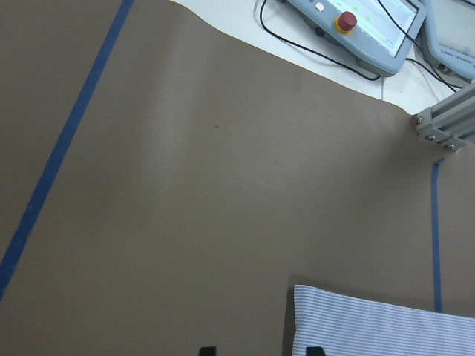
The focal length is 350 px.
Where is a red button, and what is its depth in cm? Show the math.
Position in the image: (346, 21)
Opposite edges: (340, 27), (353, 14)
Apparent span = √((353 − 340)² + (27 − 14)²) = 18 px
True span ≈ 2.9 cm
Distance = focal length × true span / apparent span = 350 × 2.9 / 18 = 56.4 cm
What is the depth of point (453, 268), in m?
0.390
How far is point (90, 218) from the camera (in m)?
0.272
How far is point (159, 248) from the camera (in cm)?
28.4
